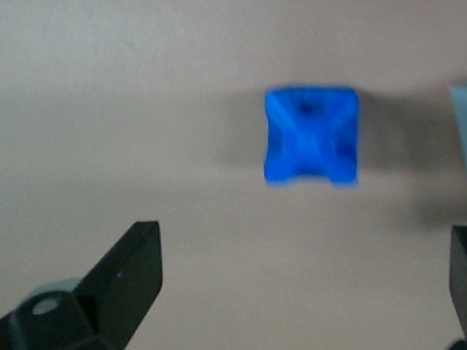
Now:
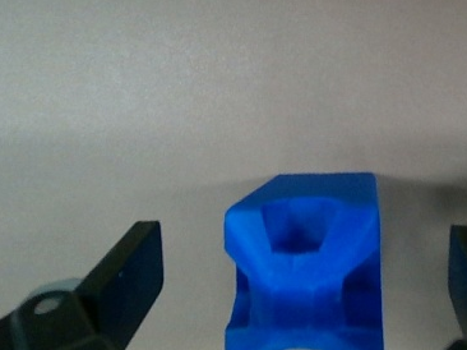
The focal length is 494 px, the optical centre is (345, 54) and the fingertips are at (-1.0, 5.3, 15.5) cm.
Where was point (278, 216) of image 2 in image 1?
[296, 99]
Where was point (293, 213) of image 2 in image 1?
[304, 98]
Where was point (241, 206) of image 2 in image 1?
[274, 88]
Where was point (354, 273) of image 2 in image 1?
[341, 128]
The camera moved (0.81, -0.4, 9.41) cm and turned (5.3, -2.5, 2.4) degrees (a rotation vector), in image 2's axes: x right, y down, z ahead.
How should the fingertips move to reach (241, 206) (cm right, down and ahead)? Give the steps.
Same point in image 1: (274, 88)
Lens distortion: small
Without the rotation = (274, 88) rotated by (-5.3, 2.5, -2.4) degrees = (298, 137)
Parallax in y = 137 - 206 = -69 px
Pixels from centre = 137 - 54 = 83 px
Depth = (focal length · move down - pixels from centre · move ahead) / parallax = (494 · (-0.4) - 83 · 9.41) / (-69) = (-197.6 - 781.03) / (-69) = -978.63 / (-69) = 14.2 cm
Right of the camera = (x - centre x) · depth / focal length = (241 - 345) · 14.2 / 494 = -3.0 cm
Down from the camera = (y - centre y) · depth / focal length = (206 - 54) · 14.2 / 494 = 4.4 cm
Offset = (right, down, depth) - fingertips = (-3.0, 4.4, 14.2) - (-1.0, 5.3, 15.5) = (-2.0, -0.9, -1.3) cm
Would the fingertips close on that exact spot? maybe
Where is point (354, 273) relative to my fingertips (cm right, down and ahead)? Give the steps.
Same point in image 1: (341, 128)
Lens distortion: small
Without the rotation = (341, 128) rotated by (-5.3, 2.5, -2.4) degrees = (367, 175)
Parallax in y = 175 - 273 = -98 px
Pixels from centre = 175 - 54 = 121 px
Depth = (focal length · move down - pixels from centre · move ahead) / parallax = (494 · (-0.4) - 121 · 9.41) / (-98) = (-197.6 - 1138.61) / (-98) = -1336.21 / (-98) = 13.6 cm
Right of the camera = (x - centre x) · depth / focal length = (354 - 345) · 13.6 / 494 = 0.2 cm
Down from the camera = (y - centre y) · depth / focal length = (273 - 54) · 13.6 / 494 = 6.0 cm
Offset = (right, down, depth) - fingertips = (0.2, 6.0, 13.6) - (-1.0, 5.3, 15.5) = (1.2, 0.7, -1.9) cm
Would the fingertips close on that exact spot? yes
